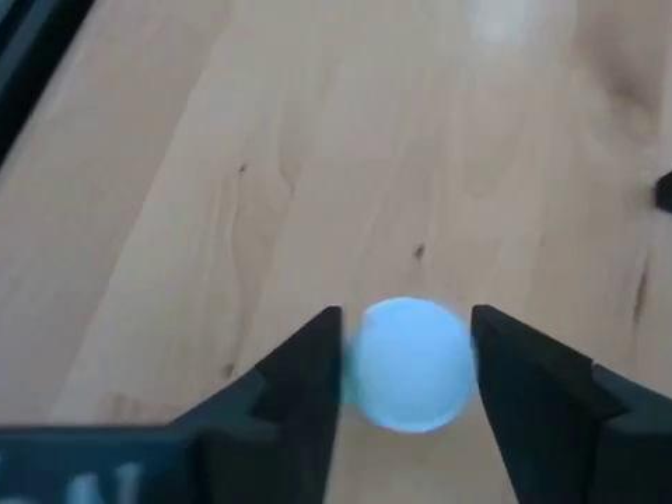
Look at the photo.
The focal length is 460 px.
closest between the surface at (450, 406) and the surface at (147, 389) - the surface at (450, 406)
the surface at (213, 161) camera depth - 16.6 cm
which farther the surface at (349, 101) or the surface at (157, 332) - the surface at (349, 101)
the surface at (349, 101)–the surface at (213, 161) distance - 5.6 cm
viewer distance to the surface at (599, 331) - 16.0 cm
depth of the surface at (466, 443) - 14.7 cm
